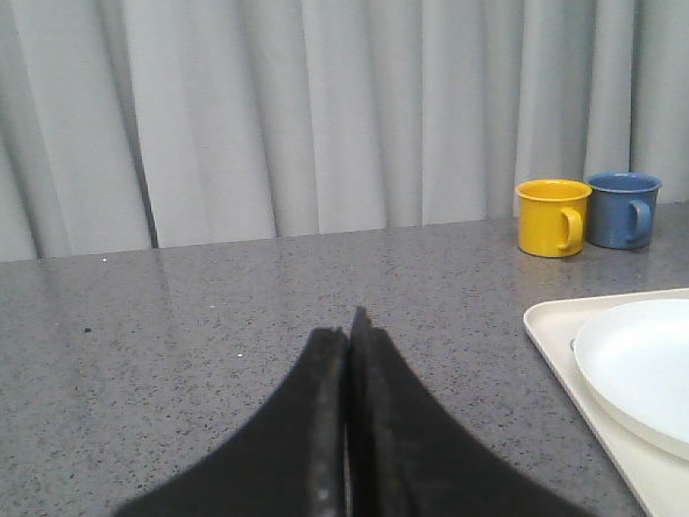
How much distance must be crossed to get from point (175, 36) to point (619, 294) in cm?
54.8

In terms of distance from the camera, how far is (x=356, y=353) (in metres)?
0.11

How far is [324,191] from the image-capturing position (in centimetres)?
73.3

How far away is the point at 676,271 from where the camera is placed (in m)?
0.57

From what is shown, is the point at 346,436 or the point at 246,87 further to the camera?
the point at 246,87

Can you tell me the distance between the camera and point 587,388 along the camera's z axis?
406mm

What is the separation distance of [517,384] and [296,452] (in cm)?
37.7

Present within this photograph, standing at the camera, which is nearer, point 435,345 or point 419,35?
point 435,345

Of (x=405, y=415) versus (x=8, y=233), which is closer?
(x=405, y=415)

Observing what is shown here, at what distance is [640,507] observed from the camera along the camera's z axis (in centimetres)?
31.2

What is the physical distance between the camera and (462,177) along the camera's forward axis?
73.7 centimetres

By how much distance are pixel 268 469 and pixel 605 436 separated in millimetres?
340

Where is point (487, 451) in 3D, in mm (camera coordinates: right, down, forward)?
(18, 25, 74)

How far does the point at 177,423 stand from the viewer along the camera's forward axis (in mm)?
411

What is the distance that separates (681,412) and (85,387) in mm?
435

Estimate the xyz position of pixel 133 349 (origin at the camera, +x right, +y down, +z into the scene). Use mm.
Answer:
(-186, 80, 512)

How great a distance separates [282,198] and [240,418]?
15.40 inches

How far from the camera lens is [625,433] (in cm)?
36.0

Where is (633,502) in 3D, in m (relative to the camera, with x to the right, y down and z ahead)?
(0.157, 0.132, 0.315)

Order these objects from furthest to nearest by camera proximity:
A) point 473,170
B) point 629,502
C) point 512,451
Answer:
point 473,170
point 512,451
point 629,502

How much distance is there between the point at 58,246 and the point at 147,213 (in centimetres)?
12.5

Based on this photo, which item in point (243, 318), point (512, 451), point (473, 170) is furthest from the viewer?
point (473, 170)

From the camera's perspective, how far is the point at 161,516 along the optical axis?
5.8 centimetres
